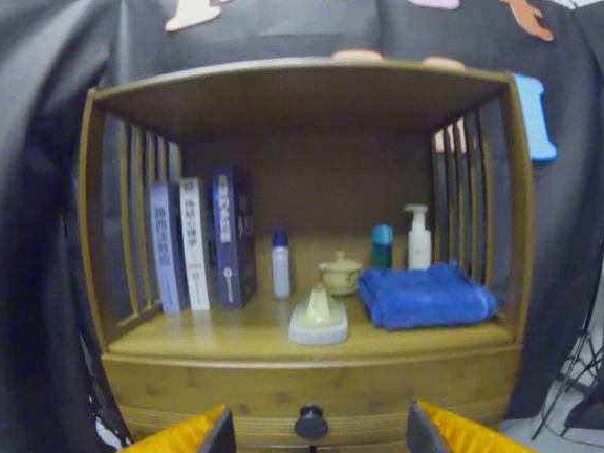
depth at the spot at (398, 230) (inches)	27.3
the folded blue towel @ (423, 297) ↔ the cream lidded pot @ (340, 274) distance (inches)	8.0
the pump bottle @ (418, 236) depth (from camera) (inches)	24.1
distance camera to the round dark knob @ (310, 423) (inches)	12.4
lens-to-pale cone-shaped dish @ (319, 320) distance (inches)	15.5
the pale cone-shaped dish @ (319, 320) → the countertop @ (198, 337) length (inches)	6.6
the cream lidded pot @ (340, 274) depth beyond the countertop @ (198, 337) (inches)	6.9
the folded blue towel @ (423, 297) range from camera (inches)	16.3
